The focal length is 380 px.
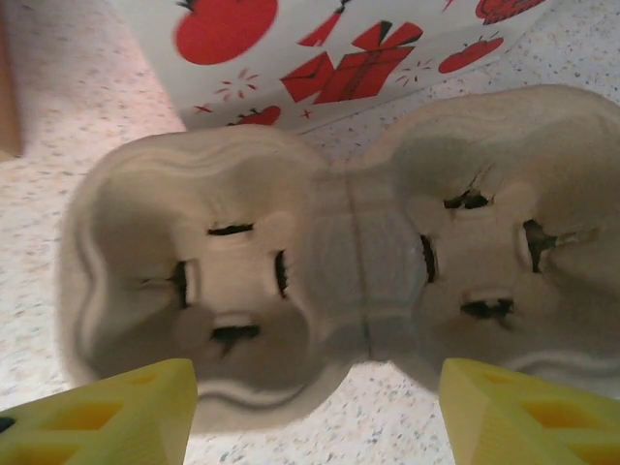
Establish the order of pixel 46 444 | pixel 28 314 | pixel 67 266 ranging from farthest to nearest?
pixel 28 314 → pixel 67 266 → pixel 46 444

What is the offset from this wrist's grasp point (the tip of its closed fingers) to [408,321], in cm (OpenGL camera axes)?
(3.3, 0.5, -4.0)

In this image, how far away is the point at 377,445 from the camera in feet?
0.727

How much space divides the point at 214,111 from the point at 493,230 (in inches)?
5.61

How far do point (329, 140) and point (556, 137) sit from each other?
0.131 meters

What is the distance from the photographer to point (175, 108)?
0.161 m

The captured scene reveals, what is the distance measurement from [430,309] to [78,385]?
13.2 cm

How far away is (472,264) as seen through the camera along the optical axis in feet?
0.574

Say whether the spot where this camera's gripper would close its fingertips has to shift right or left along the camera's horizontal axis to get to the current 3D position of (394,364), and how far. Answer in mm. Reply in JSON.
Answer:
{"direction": "right", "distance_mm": 26}

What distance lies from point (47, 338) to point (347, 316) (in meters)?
0.185

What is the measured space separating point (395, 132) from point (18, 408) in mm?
125

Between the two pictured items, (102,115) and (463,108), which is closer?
(463,108)

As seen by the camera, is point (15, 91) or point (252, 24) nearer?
point (252, 24)

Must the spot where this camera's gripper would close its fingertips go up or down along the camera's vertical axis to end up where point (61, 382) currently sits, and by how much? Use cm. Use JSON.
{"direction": "down", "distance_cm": 4.8}

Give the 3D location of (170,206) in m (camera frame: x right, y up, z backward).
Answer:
(-0.055, 0.012, -0.148)

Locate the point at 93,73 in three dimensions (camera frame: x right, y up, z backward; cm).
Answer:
(-13.6, 10.2, -23.4)

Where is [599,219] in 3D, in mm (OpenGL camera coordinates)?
(114, 7, -149)

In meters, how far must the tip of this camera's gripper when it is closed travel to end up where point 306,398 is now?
0.033

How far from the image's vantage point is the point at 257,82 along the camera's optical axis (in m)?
0.170

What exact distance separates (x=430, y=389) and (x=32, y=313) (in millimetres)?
219

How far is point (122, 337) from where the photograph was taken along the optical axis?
137mm

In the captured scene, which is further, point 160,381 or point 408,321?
point 408,321

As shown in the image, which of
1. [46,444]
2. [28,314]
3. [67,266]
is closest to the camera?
[46,444]

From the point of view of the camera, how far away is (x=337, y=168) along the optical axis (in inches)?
5.26

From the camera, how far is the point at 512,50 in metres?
0.260

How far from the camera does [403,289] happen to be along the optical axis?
0.136 meters

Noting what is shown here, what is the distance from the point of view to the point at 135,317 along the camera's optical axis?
14.4 cm
